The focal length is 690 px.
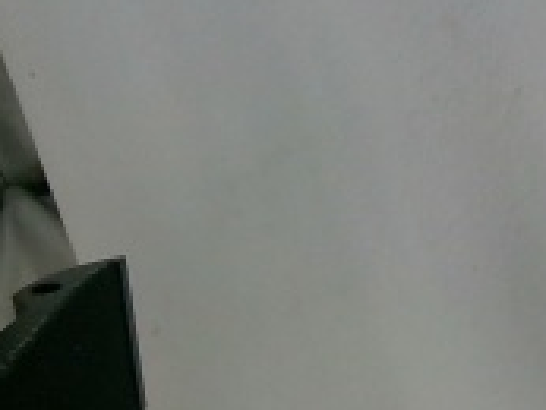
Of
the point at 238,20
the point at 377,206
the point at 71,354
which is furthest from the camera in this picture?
the point at 238,20

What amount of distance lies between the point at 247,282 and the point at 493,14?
0.123 m

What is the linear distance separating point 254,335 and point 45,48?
0.134 m

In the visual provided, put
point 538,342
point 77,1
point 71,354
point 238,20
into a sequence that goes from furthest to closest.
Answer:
point 77,1
point 238,20
point 538,342
point 71,354

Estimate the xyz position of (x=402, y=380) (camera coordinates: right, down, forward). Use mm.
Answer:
(43, 58, 223)

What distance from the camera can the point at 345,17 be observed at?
237mm

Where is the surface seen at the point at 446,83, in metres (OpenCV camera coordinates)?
(0.058, -0.040, 0.224)

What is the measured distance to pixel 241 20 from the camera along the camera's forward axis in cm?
25.0

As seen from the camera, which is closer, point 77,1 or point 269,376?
point 269,376

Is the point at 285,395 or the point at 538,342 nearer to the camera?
the point at 538,342

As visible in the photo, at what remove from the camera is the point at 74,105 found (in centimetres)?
27.1

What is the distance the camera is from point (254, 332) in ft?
0.792

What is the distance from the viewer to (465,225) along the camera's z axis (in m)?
0.219

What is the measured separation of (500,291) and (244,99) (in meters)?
0.110

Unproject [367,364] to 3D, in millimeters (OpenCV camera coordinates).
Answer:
(32, 54, 227)

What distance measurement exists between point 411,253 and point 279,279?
0.154ft

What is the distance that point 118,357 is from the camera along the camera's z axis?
102 mm

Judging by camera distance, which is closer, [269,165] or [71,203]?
[269,165]

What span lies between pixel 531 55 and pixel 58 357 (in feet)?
0.598

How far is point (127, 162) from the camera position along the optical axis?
0.262 metres

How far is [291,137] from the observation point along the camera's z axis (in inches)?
9.49

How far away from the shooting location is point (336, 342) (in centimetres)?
23.1

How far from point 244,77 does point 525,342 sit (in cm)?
13.2
